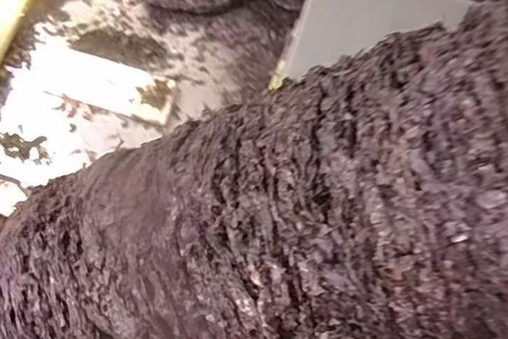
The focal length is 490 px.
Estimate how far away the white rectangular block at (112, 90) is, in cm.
75.7
